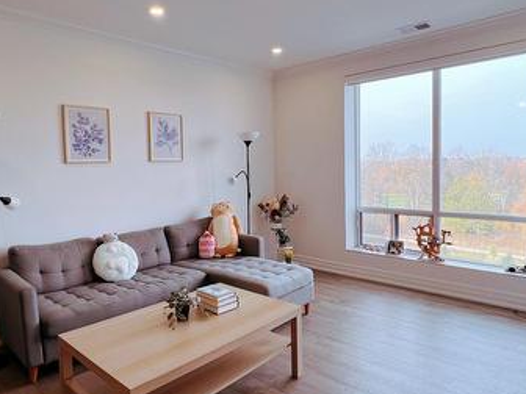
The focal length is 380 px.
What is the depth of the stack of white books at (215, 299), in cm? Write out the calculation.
Edges: (197, 299), (239, 299)
True size ≈ 27.0 cm
Size in the image = 239 − 197 = 42 px
Depth = focal length × true size / size in the image = 380 × 27.0 / 42 = 244.3 cm
